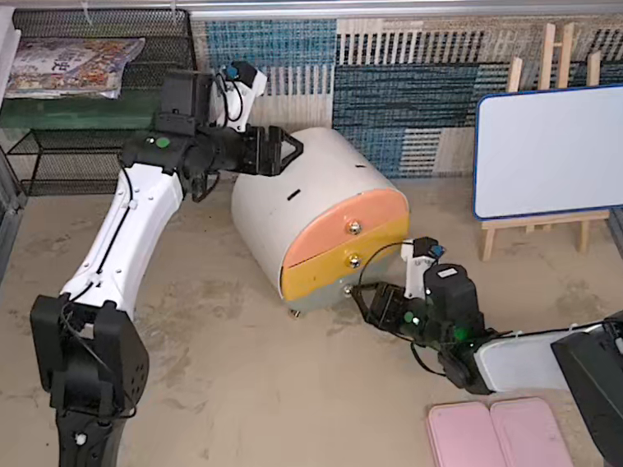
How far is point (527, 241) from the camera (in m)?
1.130
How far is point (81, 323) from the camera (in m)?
0.628
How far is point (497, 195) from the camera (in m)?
1.057
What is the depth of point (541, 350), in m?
0.628
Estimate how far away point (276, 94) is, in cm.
112.1
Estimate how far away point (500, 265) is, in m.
1.109
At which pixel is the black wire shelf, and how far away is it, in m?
(48, 161), 1.205 m
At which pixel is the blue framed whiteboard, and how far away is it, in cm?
(579, 146), 102.4 cm
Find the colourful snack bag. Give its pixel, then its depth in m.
(43, 67), 0.857 m
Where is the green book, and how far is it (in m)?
(53, 113), 0.952 m
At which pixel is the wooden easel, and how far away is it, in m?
(565, 32), 0.967 m
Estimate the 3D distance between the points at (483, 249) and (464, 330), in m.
0.344
